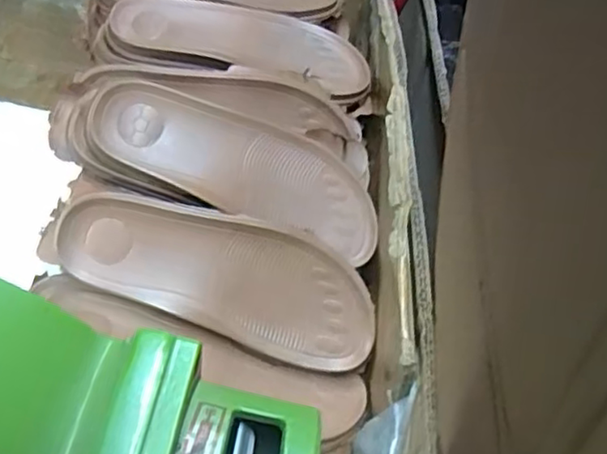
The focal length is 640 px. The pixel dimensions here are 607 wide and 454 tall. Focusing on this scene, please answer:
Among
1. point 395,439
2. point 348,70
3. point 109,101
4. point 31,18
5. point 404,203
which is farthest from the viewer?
point 31,18

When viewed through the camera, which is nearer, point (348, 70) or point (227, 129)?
point (227, 129)

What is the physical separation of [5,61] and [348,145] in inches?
24.37

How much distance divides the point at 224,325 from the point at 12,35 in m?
0.637

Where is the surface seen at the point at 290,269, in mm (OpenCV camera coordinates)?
(-11, 33, 518)

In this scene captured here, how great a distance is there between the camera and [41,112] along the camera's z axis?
83.2 cm

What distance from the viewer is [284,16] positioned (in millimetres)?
667

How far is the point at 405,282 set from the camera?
0.415 m

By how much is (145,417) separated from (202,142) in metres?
0.329

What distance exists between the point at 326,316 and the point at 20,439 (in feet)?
1.031

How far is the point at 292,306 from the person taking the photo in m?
0.521

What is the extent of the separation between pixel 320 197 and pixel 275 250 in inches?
2.93

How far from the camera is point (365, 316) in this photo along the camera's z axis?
0.523 metres

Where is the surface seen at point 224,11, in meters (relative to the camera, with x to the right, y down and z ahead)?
(-0.082, -0.223, 0.641)

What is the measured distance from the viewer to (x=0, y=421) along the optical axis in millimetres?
229

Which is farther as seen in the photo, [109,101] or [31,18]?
[31,18]

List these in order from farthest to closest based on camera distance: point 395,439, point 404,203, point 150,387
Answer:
point 404,203 → point 395,439 → point 150,387

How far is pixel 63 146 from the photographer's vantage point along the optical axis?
0.538m

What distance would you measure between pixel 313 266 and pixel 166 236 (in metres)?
0.119

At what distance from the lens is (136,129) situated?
0.518 m

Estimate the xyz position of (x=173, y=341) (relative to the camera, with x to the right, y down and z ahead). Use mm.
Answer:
(-53, 47, 264)

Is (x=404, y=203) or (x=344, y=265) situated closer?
(x=404, y=203)

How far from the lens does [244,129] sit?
21.31 inches
